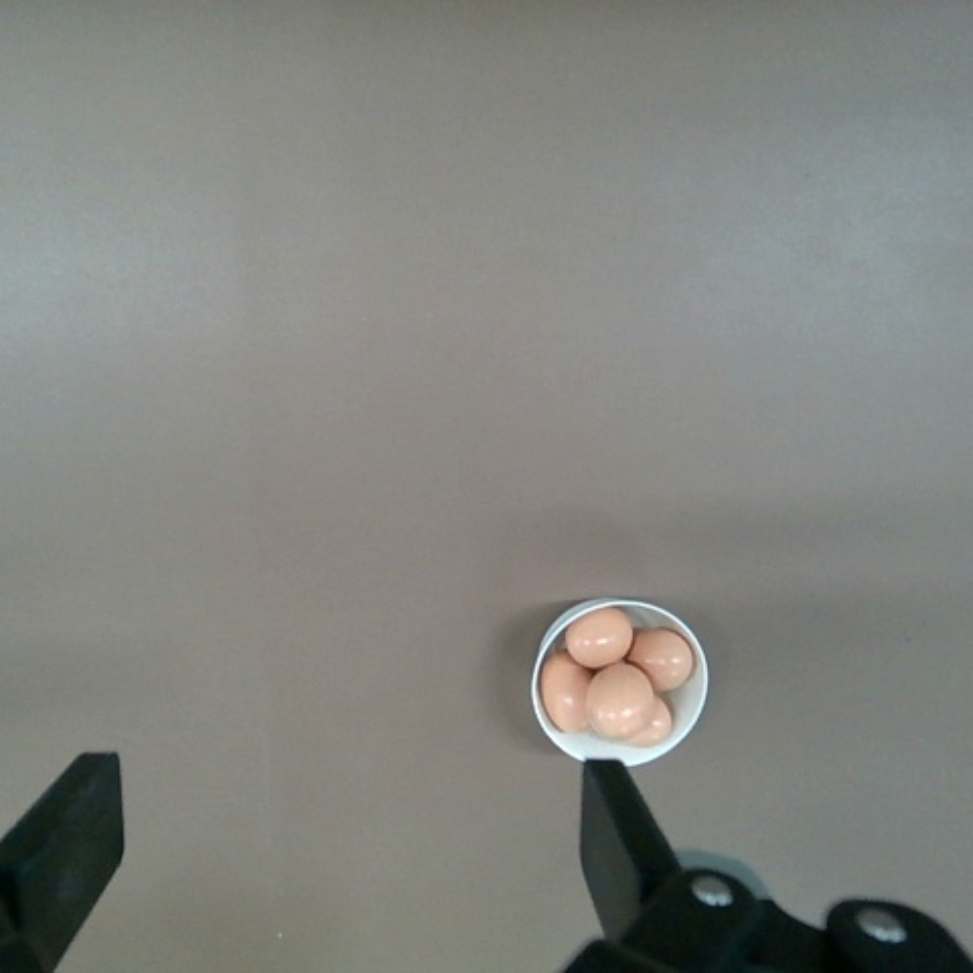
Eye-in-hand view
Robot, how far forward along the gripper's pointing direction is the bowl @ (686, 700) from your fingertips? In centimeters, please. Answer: That'd be 34.6 centimeters.
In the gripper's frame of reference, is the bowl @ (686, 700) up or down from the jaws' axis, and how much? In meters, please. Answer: Go 0.122 meters down.
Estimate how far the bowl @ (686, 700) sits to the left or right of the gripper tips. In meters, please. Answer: 0.198 meters to the right.
